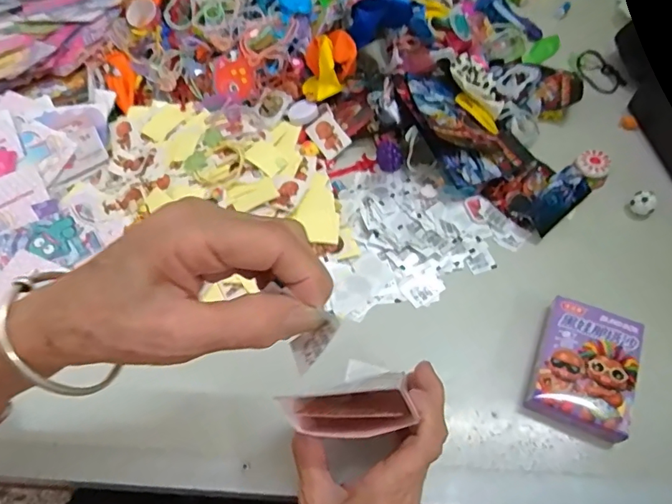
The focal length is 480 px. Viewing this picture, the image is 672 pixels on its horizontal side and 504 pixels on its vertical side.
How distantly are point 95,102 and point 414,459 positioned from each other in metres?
0.475

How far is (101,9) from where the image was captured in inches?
22.50

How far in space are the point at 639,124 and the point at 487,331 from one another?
291 millimetres

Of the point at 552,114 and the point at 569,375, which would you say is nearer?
the point at 569,375

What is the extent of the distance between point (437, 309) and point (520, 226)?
11.6 cm

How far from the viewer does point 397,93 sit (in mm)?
468

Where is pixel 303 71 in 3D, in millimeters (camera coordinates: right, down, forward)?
(-35, -194, 517)

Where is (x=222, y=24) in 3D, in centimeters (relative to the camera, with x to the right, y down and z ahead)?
(-12.3, -24.5, 51.8)

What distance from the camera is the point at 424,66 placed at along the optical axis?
0.491 metres

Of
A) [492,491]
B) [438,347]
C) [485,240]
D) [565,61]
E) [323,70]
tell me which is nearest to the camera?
[492,491]

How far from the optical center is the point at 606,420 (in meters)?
0.333

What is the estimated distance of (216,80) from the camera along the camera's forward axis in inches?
20.59

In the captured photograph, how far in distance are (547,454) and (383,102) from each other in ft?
1.107

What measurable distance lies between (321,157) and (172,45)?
0.752 ft

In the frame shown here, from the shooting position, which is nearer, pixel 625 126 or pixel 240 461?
pixel 240 461

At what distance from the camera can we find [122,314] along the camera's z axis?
184mm

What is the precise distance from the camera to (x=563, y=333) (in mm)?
369

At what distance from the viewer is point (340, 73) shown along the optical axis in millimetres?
481

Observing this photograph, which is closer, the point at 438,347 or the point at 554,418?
the point at 554,418

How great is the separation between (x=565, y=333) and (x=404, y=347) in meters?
0.124

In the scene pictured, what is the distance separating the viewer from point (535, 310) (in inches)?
15.89

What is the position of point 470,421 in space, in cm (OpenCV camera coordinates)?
(10.2, 12.8, 36.2)

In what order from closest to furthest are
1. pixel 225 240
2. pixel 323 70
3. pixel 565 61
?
pixel 225 240, pixel 323 70, pixel 565 61
